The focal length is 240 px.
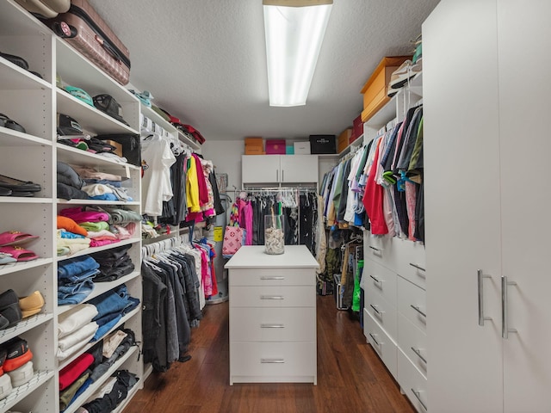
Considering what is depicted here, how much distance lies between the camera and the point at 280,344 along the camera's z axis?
1.71 metres

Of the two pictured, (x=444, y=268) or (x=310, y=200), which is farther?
(x=310, y=200)

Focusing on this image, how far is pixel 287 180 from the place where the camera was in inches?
144

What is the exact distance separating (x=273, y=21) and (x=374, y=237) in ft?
5.66

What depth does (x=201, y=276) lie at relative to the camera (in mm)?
2572

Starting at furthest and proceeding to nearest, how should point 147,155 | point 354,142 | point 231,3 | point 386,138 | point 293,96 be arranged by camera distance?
point 354,142
point 293,96
point 147,155
point 386,138
point 231,3

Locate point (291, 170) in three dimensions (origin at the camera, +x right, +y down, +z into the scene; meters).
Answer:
(0.24, -0.54, 3.68)

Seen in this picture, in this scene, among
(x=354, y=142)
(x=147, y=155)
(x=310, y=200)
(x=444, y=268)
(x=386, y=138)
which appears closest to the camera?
(x=444, y=268)

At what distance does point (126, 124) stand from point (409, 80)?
1.88 meters

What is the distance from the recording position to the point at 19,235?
3.26 ft

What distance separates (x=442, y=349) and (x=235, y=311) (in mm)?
1218

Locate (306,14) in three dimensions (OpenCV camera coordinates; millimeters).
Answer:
(169, -1037, 1305)

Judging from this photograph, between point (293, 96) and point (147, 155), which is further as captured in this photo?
point (293, 96)

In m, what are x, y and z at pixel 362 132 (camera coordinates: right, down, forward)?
(0.97, -0.83, 2.73)

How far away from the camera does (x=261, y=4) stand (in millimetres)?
1318

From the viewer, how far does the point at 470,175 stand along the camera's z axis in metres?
0.82

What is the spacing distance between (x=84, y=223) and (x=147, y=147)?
2.78 ft

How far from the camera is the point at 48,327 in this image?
107 cm

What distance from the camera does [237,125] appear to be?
3246 mm

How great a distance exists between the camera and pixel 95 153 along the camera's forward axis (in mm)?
1396

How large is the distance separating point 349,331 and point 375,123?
2.09 meters

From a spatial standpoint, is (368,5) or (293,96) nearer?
(368,5)

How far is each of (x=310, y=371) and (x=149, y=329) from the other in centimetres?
117
